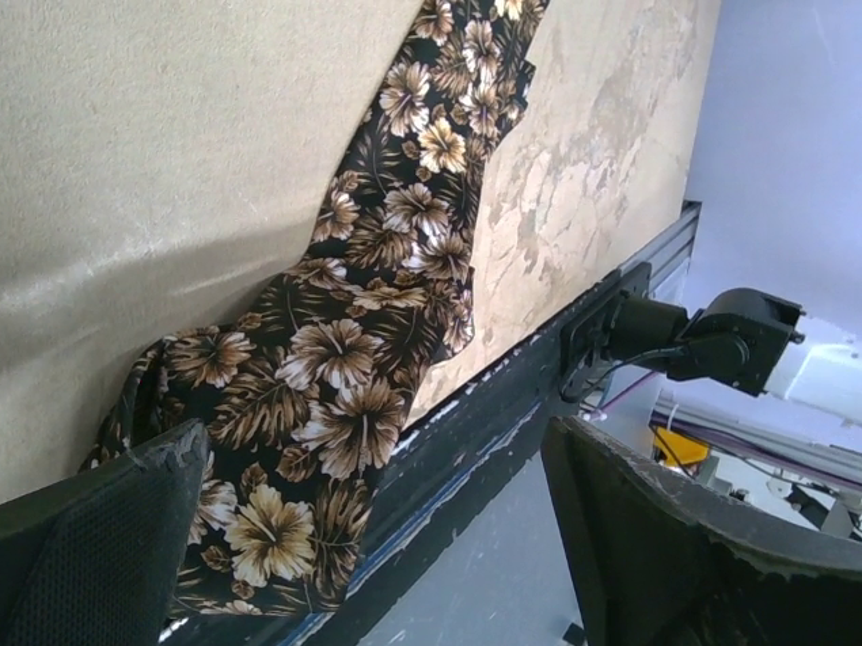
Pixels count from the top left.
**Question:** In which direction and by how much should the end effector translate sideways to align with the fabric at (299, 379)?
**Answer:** Left 2.5 centimetres.

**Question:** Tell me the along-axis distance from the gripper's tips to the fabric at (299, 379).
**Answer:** 2.0 centimetres.

